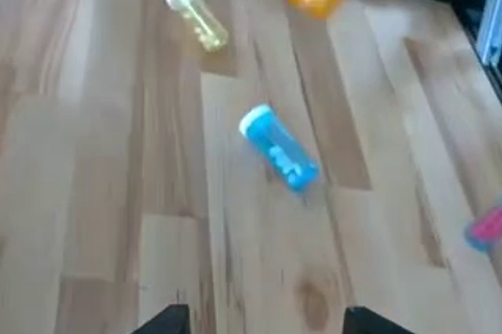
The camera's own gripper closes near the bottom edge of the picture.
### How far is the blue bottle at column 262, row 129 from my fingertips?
277 mm

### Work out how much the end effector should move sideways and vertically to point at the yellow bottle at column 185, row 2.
left 48 mm; up 100 mm

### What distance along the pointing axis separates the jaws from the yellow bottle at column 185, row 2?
370 mm

